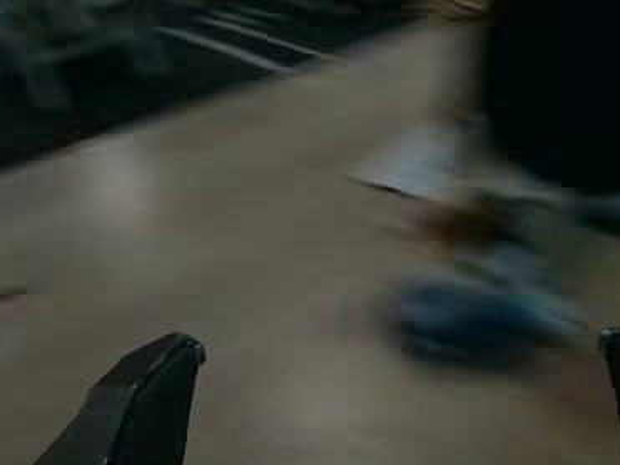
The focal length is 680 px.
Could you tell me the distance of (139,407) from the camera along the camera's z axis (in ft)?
0.270

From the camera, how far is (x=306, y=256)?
33.8 cm

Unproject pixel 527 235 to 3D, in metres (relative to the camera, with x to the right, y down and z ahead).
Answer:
(0.099, 0.001, 0.307)

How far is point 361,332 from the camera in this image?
0.277 meters

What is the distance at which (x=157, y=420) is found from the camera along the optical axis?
0.289 feet

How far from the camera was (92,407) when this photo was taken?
0.083 m

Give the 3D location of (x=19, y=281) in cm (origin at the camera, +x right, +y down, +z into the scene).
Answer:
(-14.8, 2.5, 35.9)

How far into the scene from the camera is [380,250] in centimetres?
33.5

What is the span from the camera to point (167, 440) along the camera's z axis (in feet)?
0.302

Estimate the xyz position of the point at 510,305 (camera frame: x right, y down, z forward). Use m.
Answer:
(0.079, 0.029, 0.265)

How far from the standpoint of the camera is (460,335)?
0.258 metres

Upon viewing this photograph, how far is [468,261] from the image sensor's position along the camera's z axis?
30.8cm
